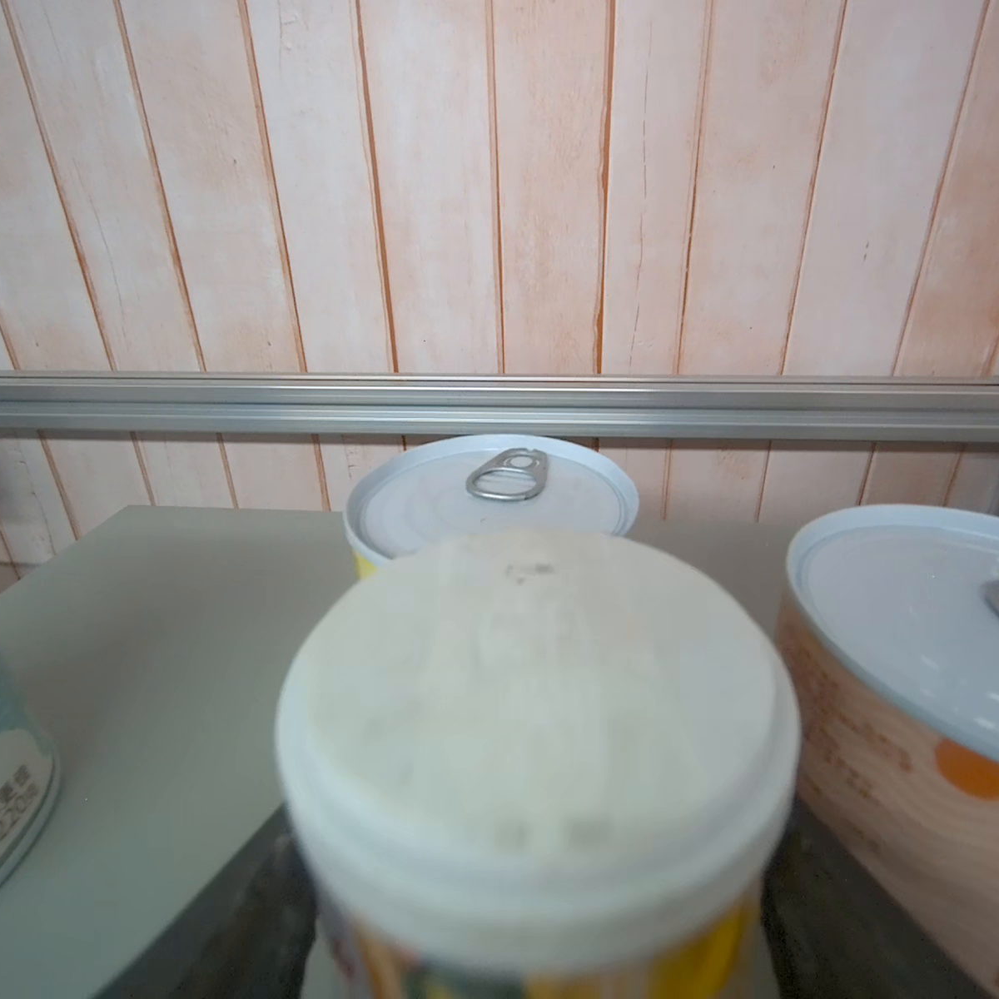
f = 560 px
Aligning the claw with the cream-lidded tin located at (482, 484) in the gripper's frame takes 13 millimetres left and 19 millimetres up.
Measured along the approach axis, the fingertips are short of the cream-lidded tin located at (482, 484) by 77 millimetres.
